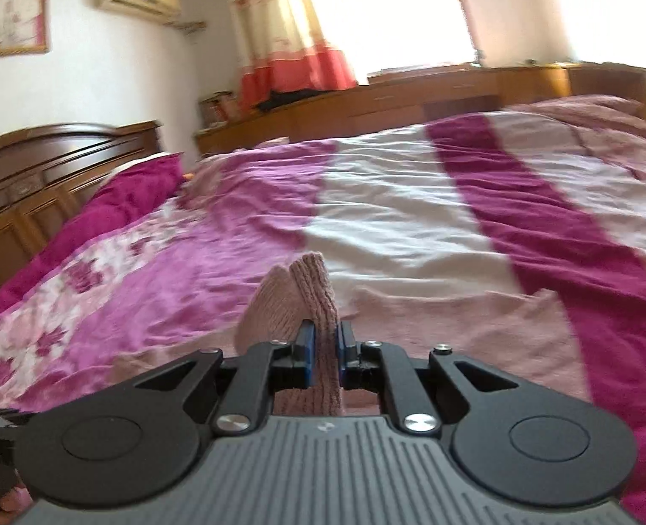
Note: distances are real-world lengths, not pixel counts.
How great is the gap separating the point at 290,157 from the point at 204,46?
83.92 inches

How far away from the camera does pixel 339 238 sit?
0.480 m

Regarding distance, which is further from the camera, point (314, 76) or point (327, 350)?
point (314, 76)

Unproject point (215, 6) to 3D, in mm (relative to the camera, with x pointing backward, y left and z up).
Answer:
(-1975, 960, 2230)

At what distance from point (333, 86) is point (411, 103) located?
0.590 meters

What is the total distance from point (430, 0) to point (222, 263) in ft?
8.991

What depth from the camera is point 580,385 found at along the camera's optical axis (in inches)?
6.17

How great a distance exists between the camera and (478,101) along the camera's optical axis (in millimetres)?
1800

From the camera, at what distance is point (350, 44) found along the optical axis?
6.959ft

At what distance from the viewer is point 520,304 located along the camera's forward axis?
252 millimetres

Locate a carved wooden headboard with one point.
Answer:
(52, 158)

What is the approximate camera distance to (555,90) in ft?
4.867

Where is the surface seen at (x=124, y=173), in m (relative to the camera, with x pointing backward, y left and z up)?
(-1.036, 0.785, 0.346)

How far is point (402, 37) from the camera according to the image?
6.836 ft

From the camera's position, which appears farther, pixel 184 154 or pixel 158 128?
pixel 184 154

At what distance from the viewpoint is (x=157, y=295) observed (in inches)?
19.41

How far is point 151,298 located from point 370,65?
252.6 centimetres

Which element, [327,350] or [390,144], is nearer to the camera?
[327,350]
